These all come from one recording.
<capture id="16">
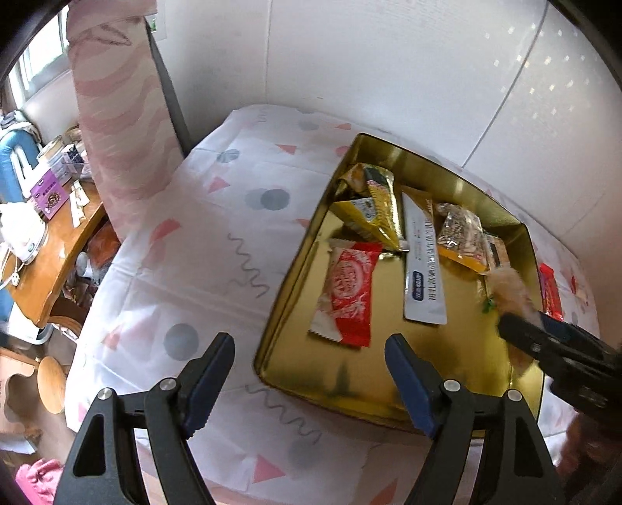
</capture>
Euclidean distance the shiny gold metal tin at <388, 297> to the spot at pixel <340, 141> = 24.0 cm
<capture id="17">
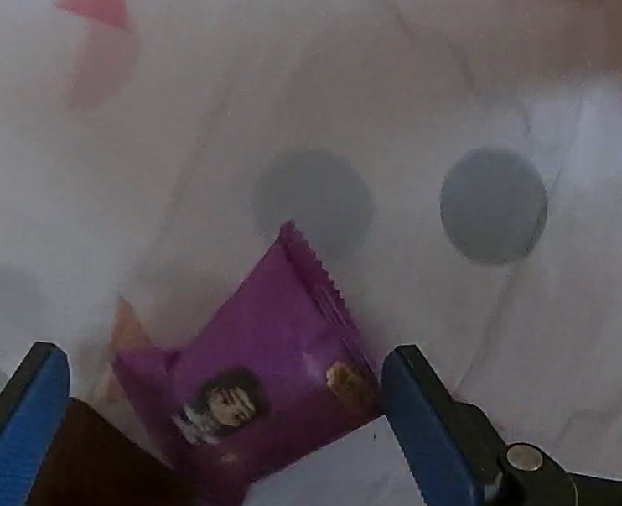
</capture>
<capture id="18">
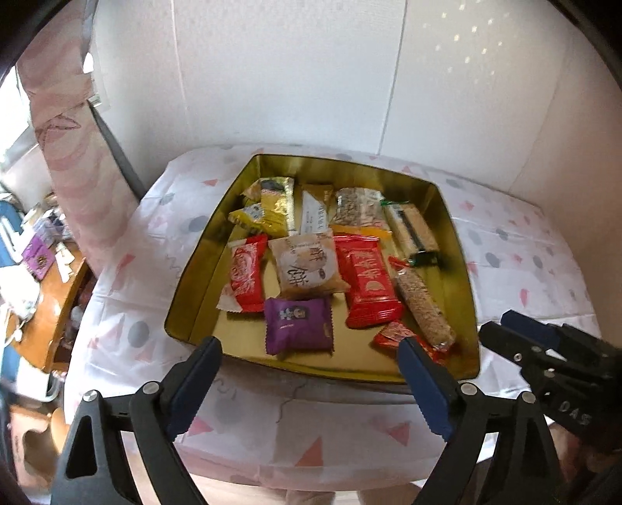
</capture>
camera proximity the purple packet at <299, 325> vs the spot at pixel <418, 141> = the purple packet at <299, 325>
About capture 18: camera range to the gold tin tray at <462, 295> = 21.5 cm
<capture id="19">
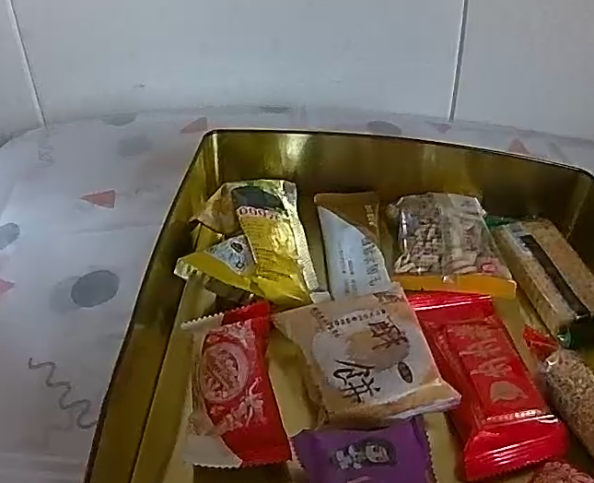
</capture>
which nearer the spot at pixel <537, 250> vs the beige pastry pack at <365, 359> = the beige pastry pack at <365, 359>
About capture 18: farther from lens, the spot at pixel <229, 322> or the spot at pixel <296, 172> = the spot at pixel <296, 172>
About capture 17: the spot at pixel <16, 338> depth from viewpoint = 15.4 cm
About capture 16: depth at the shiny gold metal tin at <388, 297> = 20.9 cm
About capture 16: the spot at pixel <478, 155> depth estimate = 33.3 cm
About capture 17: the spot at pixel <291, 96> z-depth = 13.9 cm
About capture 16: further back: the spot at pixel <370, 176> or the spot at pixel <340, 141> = the spot at pixel <340, 141>
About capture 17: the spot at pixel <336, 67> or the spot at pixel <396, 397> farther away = the spot at pixel <336, 67>
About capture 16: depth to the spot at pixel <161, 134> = 27.0 cm
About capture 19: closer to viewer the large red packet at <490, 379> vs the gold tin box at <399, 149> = the large red packet
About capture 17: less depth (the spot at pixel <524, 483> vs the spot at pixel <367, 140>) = the spot at pixel <524, 483>
